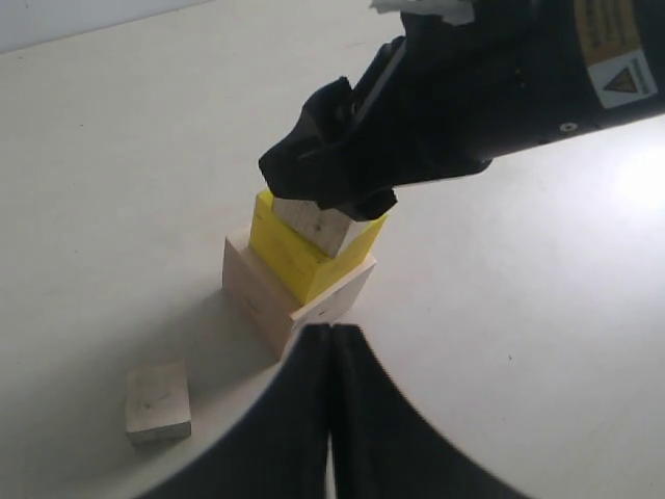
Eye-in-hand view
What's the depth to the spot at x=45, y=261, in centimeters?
41.1 cm
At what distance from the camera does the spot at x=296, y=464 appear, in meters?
0.065 m
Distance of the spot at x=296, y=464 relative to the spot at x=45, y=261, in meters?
0.412 m
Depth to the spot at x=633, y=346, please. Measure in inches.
18.6 in
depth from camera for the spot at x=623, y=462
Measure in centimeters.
40.9 cm
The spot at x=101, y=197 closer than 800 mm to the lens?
yep
